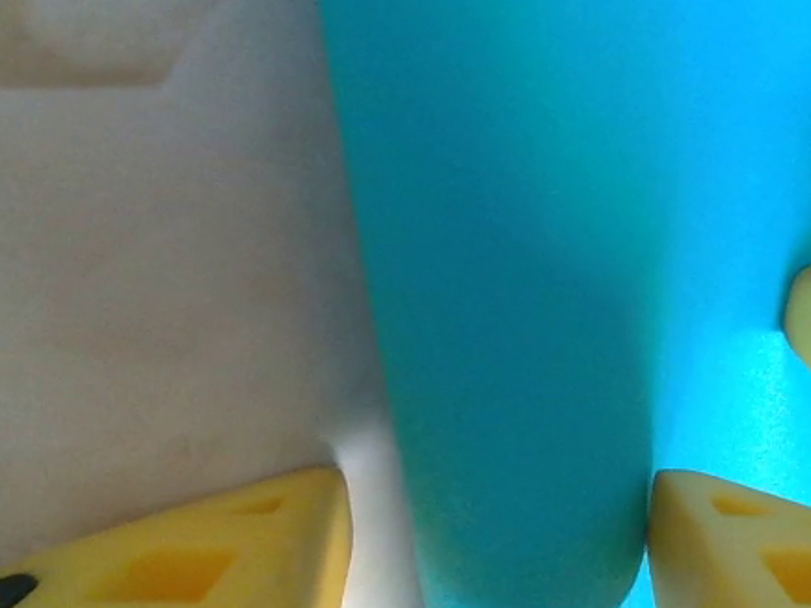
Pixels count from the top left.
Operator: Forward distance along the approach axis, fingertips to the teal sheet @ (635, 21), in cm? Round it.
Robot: Approximately 2cm
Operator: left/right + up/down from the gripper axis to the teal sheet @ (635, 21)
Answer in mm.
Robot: Right: 16mm, then up: 57mm
